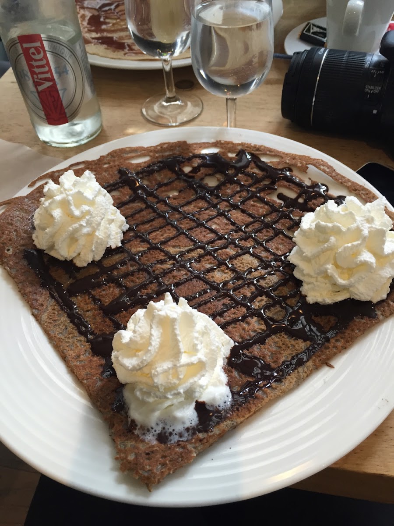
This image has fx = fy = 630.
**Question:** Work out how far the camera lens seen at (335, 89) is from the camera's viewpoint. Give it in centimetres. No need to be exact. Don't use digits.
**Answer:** Fifty-two centimetres.

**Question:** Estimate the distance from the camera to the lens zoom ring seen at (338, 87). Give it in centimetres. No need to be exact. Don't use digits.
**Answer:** Fifty-two centimetres.

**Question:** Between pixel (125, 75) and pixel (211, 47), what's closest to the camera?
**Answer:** Pixel (211, 47).

